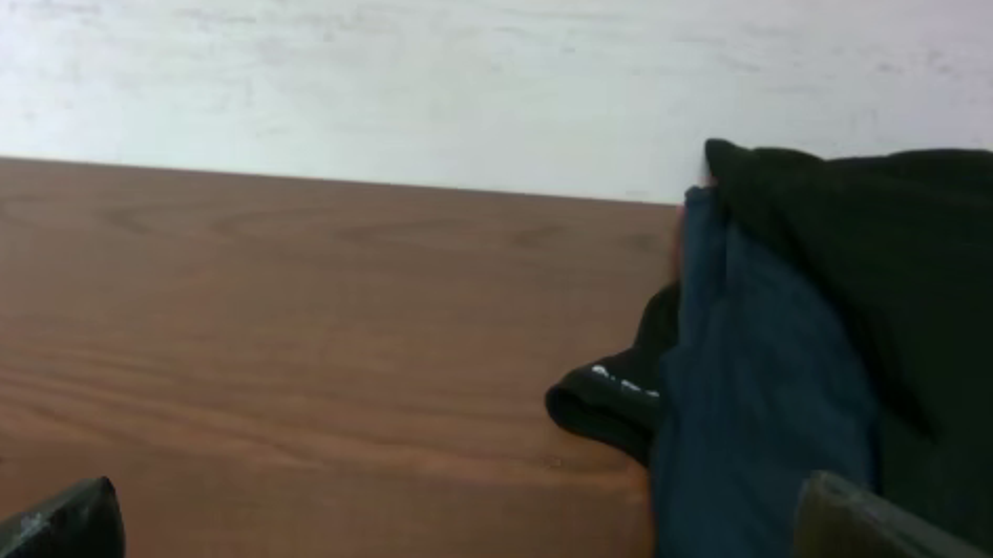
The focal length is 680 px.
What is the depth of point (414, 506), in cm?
30.6
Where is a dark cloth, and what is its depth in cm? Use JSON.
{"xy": [605, 410], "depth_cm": 34.7}
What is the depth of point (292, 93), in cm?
59.4
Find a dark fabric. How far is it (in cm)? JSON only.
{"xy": [767, 391], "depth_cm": 30.8}
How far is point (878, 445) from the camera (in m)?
0.290
